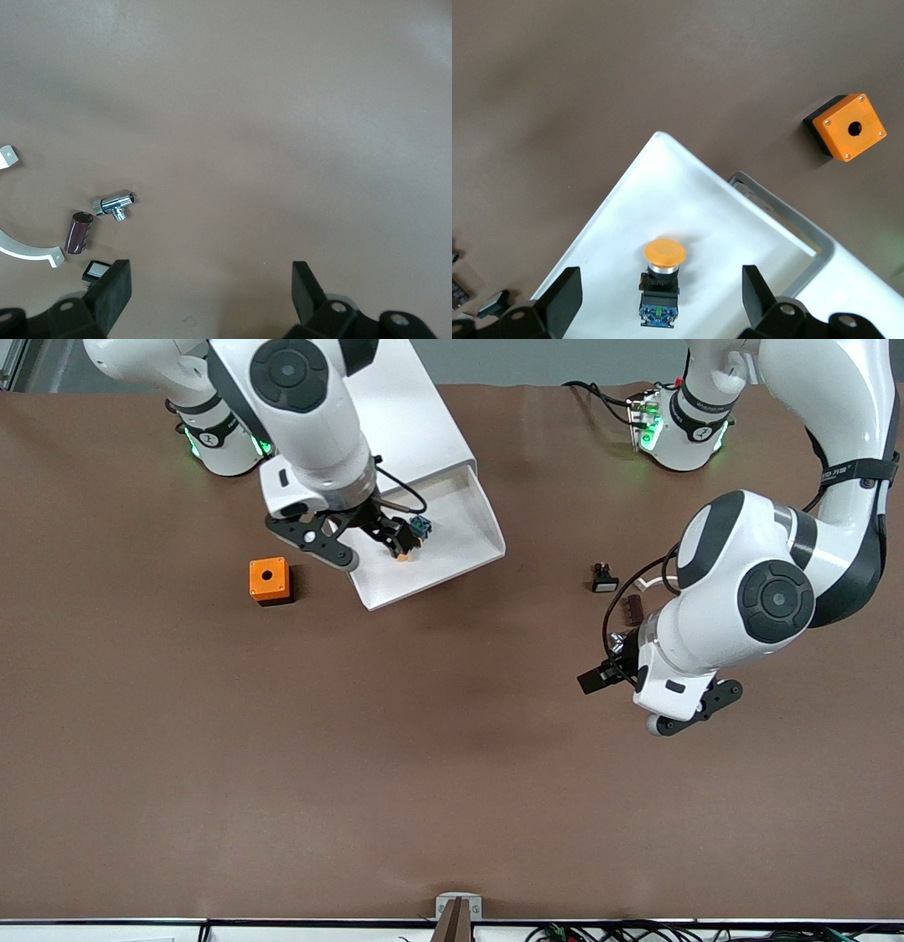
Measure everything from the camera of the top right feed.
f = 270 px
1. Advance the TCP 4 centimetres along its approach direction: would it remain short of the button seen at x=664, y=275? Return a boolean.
true
